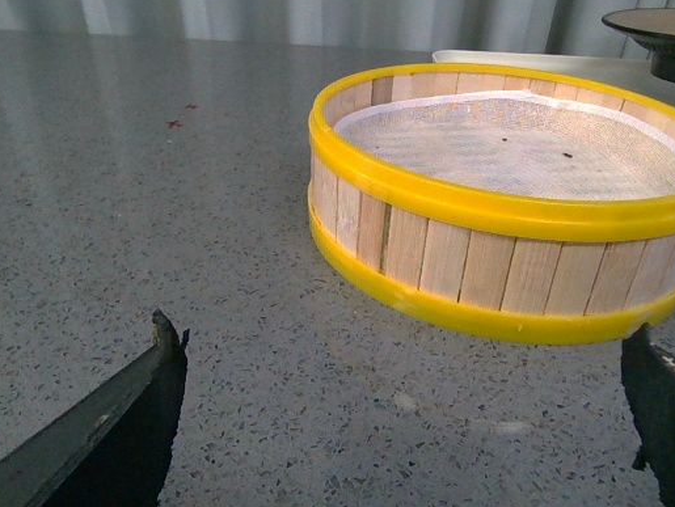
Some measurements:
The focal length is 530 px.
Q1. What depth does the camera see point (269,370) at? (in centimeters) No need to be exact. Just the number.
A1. 21

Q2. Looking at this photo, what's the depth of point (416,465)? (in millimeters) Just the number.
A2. 171

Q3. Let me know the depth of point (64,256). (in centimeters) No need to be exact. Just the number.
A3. 27

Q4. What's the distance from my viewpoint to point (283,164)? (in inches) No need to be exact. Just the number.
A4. 15

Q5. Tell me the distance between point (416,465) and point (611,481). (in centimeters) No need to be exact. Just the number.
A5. 6

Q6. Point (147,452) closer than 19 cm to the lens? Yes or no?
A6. Yes.

